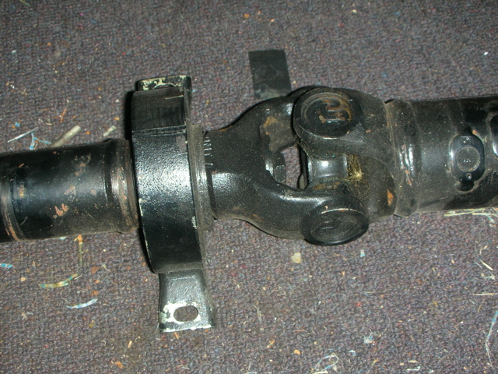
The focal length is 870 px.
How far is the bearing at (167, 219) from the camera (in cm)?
50.0
